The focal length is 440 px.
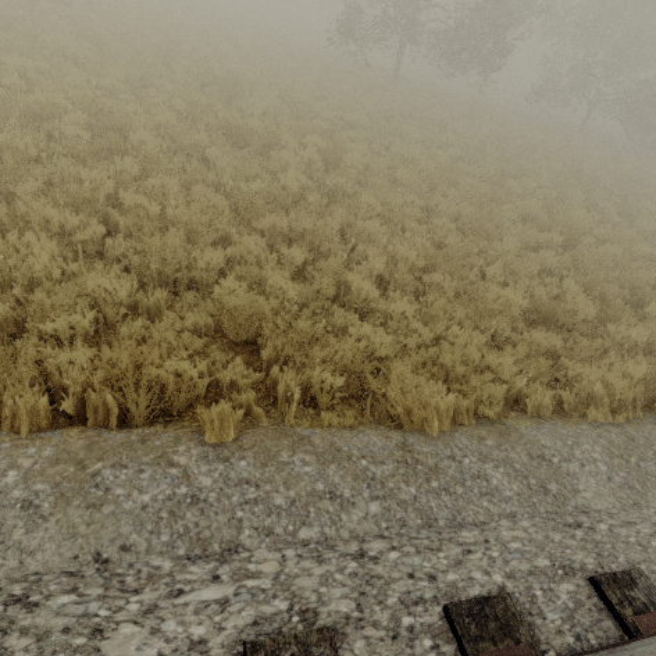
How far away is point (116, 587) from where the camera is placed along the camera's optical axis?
230cm

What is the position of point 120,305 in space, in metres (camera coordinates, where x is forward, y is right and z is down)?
(5.12, -2.43, -0.26)

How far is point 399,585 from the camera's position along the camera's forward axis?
2687mm

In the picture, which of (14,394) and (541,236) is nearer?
(14,394)

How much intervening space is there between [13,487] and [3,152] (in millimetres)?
6066

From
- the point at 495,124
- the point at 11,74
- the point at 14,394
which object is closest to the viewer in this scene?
the point at 14,394

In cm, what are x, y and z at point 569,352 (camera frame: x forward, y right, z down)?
(655, 347, 37)

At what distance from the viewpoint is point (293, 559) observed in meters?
2.72

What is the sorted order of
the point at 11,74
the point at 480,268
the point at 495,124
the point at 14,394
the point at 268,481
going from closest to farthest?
1. the point at 268,481
2. the point at 14,394
3. the point at 480,268
4. the point at 11,74
5. the point at 495,124

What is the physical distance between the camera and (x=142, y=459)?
3102 mm

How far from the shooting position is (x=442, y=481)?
367 centimetres

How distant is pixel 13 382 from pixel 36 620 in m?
2.09

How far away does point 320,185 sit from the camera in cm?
1015

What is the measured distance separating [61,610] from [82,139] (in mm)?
8100

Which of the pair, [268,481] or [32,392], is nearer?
[268,481]

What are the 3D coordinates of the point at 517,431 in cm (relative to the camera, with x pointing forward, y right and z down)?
(462, 195, 108)

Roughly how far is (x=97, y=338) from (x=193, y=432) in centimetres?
188

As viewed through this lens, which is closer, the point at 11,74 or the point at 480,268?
the point at 480,268

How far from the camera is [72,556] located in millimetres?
2434

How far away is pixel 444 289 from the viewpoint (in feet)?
23.1

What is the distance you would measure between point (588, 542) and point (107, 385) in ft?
13.7

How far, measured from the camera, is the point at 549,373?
20.0 ft
